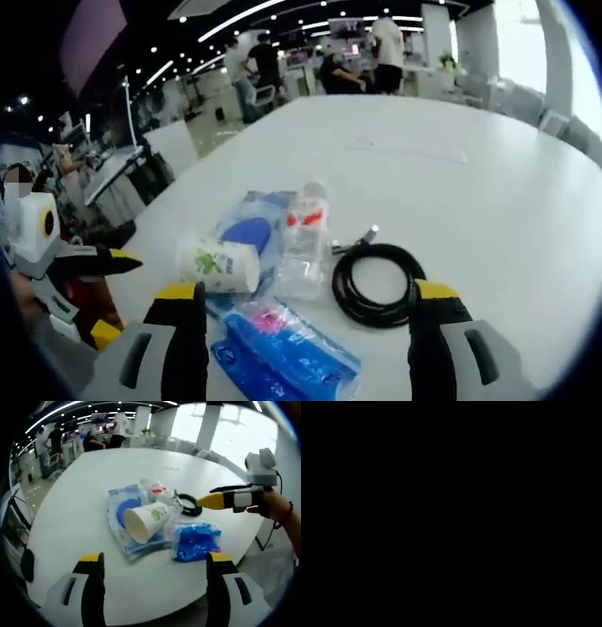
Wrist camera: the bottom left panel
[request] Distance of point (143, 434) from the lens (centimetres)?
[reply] 251
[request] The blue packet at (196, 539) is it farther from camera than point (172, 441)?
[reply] no
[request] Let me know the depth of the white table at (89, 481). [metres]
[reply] 0.34
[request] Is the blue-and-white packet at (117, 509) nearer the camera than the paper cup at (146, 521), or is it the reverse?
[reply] paper cup
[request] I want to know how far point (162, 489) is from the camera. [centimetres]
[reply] 27
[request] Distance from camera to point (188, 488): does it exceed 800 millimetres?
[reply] no
